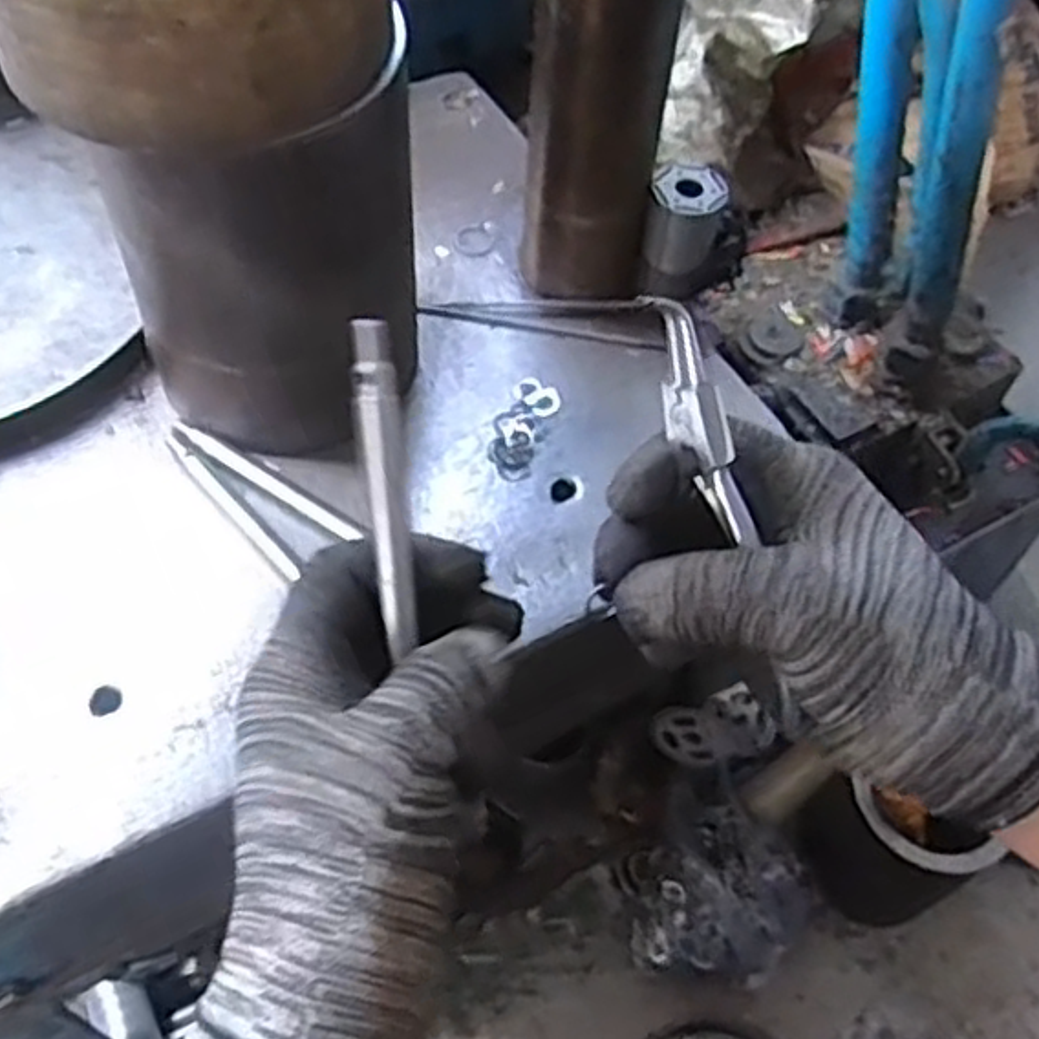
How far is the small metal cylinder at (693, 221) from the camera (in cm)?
57.3
